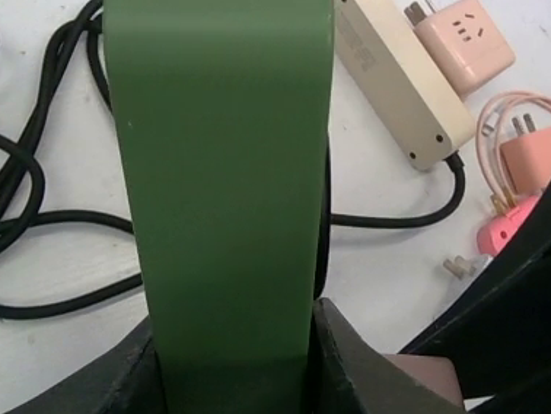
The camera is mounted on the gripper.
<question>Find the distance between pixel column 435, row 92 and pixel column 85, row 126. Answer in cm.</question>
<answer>about 22.3 cm</answer>
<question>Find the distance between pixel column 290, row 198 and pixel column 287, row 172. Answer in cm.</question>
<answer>about 0.5 cm</answer>
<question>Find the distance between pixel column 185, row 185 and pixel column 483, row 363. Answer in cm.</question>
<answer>about 11.3 cm</answer>
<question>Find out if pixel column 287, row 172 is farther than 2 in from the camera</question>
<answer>yes</answer>
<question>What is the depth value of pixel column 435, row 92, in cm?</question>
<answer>about 37.4 cm</answer>
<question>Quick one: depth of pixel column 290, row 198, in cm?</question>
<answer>about 8.7 cm</answer>
